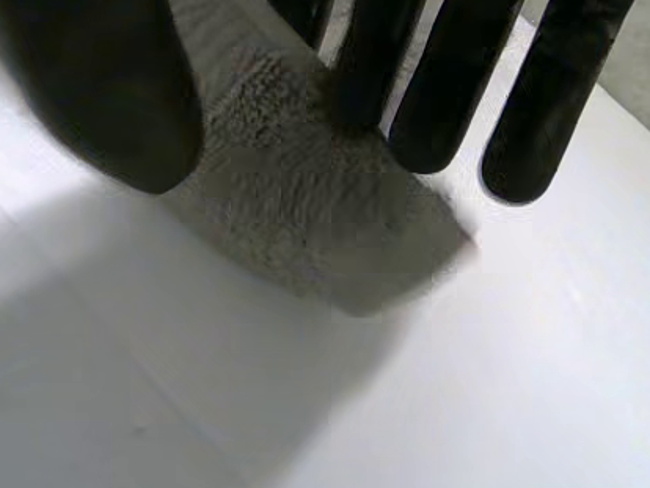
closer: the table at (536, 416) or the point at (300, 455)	the point at (300, 455)
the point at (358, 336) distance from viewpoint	18.6 centimetres
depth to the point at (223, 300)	16.8 centimetres
